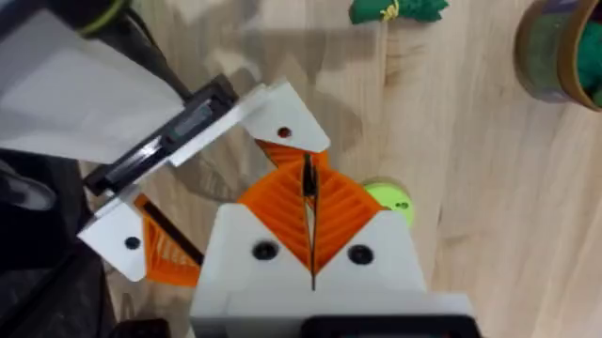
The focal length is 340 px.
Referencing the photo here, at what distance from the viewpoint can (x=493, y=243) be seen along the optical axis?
49.1 cm

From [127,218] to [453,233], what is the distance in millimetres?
415

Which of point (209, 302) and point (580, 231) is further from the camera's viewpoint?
point (580, 231)

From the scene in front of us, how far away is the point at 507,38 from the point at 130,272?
44.9 cm

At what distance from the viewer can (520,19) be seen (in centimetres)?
39.3

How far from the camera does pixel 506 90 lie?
41.9 centimetres

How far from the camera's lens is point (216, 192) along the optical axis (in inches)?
16.86

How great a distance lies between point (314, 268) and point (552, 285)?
56.2 cm

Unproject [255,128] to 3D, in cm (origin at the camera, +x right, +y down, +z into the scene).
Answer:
(-3.2, -2.3, 22.1)

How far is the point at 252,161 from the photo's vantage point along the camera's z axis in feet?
1.38

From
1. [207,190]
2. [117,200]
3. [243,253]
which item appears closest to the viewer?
[243,253]

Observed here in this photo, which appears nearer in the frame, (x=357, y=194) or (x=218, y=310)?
(x=218, y=310)

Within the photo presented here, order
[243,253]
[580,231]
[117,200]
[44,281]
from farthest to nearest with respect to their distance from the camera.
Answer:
1. [580,231]
2. [44,281]
3. [117,200]
4. [243,253]

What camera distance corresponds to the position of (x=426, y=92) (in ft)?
1.35

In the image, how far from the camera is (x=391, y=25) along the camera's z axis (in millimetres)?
383

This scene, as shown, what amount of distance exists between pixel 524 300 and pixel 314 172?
20.76 inches

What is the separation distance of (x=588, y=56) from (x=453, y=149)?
160mm

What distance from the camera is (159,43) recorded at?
1.211 ft

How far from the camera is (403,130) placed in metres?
0.42

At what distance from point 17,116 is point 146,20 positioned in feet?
0.91

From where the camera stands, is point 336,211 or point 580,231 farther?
point 580,231

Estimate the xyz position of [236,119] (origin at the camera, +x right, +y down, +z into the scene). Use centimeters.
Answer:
(-4.1, -2.6, 20.5)

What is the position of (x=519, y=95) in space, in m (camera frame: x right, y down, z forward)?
(0.263, -0.085, 0.422)
